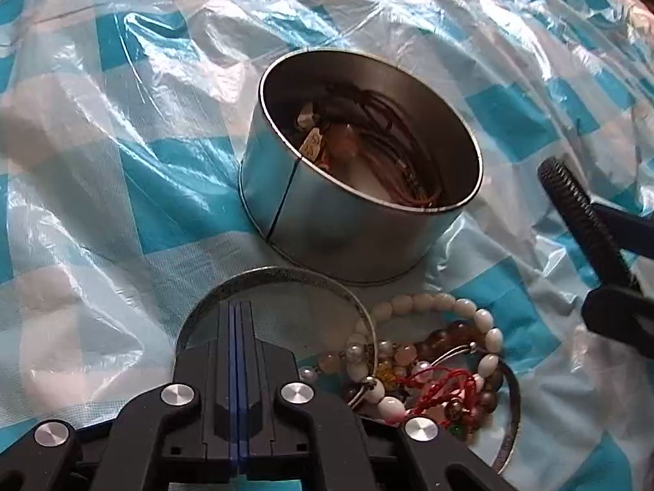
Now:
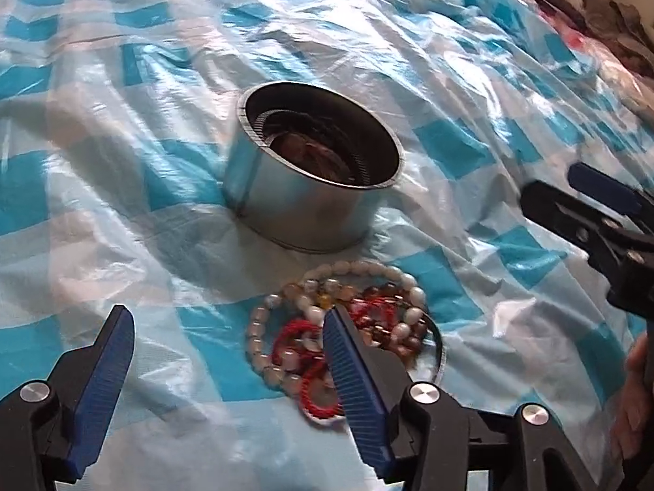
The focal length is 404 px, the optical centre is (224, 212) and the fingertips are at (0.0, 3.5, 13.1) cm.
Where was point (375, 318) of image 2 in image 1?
[452, 392]
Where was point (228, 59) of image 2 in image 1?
[233, 21]
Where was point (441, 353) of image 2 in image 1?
[519, 406]
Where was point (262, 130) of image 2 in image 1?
[288, 120]
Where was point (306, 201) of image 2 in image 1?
[359, 226]
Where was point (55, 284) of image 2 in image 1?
[28, 378]
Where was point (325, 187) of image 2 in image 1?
[384, 211]
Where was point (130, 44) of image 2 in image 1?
[108, 14]
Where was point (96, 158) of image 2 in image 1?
[67, 182]
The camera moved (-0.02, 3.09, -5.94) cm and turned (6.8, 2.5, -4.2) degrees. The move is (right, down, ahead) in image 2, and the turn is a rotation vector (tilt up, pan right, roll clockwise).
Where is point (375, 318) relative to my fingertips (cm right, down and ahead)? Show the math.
In image 1: (452, 392)
Lens distortion: too large to triangulate
Depth: about 18.2 cm
Right of the camera: about 7.3 cm
Down from the camera: about 5.1 cm
Offset = (right, down, depth) - fingertips = (7.3, 5.1, 18.2) - (0.0, 3.5, 13.1) = (7.3, 1.6, 5.1) cm
Between the fingers? no
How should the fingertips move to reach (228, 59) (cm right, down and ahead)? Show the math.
In image 1: (233, 21)
Lens distortion: too large to triangulate
Depth: about 30.5 cm
Right of the camera: about 0.3 cm
Down from the camera: about -12.1 cm
Offset = (right, down, depth) - fingertips = (0.3, -12.1, 30.5) - (0.0, 3.5, 13.1) = (0.3, -15.6, 17.4) cm
Between the fingers? no
